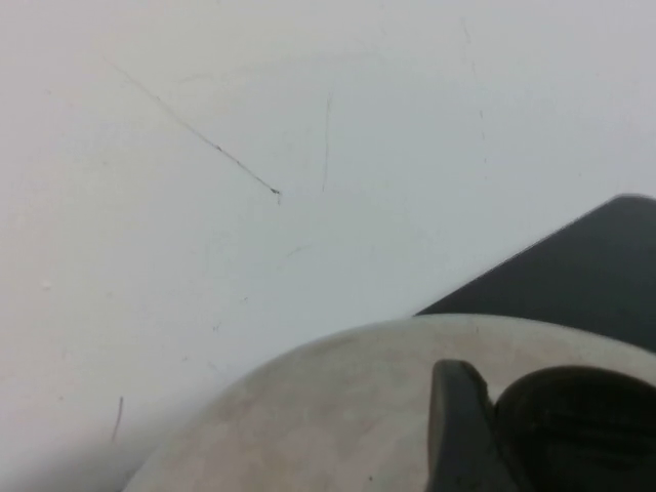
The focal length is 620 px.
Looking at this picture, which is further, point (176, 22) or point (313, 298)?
point (313, 298)

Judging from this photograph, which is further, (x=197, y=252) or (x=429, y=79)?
(x=429, y=79)

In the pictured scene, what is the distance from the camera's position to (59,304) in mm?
298

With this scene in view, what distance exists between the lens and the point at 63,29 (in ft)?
0.850

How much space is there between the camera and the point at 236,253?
14.19 inches

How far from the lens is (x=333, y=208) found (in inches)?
15.88

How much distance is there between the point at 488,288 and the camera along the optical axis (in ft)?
1.810

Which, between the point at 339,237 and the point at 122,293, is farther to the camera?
the point at 339,237

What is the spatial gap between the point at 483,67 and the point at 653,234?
327 mm

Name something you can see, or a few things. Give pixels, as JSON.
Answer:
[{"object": "dome", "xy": [328, 409]}]

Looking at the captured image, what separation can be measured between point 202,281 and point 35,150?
116 millimetres

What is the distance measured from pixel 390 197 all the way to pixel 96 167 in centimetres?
21.4

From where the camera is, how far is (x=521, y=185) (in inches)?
21.88

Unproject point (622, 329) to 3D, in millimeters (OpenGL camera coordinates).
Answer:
(241, -61, -504)

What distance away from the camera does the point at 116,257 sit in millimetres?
309

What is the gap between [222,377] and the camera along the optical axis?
385 millimetres

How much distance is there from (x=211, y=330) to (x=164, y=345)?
1.20 inches

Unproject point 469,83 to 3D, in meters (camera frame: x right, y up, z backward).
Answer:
(0.107, 0.126, -0.458)
